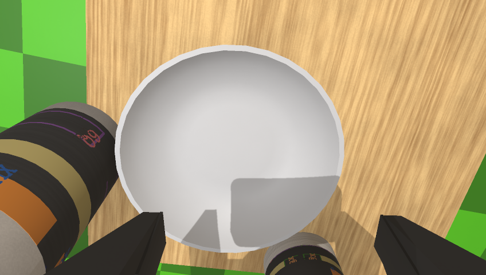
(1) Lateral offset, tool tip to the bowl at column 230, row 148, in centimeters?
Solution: Left: 2.0 centimeters.
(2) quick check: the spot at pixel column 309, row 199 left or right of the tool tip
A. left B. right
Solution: B. right
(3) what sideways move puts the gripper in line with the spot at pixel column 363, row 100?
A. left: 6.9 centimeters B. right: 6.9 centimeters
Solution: B. right: 6.9 centimeters
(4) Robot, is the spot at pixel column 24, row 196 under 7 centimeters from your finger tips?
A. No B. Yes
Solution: A. No
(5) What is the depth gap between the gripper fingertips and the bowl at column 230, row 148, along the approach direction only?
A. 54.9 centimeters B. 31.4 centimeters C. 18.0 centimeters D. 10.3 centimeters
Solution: D. 10.3 centimeters
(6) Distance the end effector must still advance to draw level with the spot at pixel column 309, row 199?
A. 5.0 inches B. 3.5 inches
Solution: B. 3.5 inches
